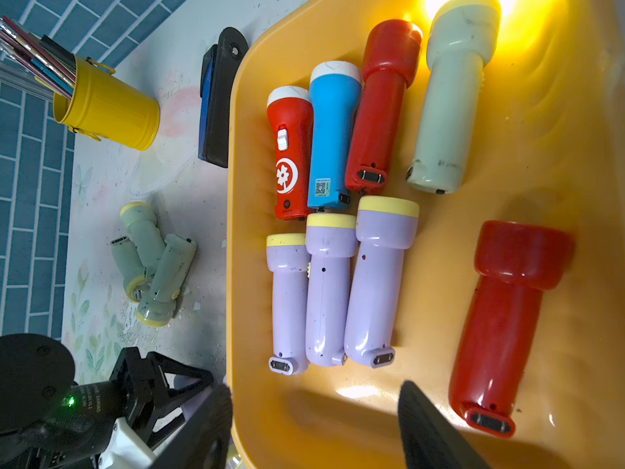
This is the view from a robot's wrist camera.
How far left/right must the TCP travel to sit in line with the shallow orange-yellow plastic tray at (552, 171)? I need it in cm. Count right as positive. +16
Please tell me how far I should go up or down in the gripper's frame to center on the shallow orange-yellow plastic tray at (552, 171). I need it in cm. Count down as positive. -5
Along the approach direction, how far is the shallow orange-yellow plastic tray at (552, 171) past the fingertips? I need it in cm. 12
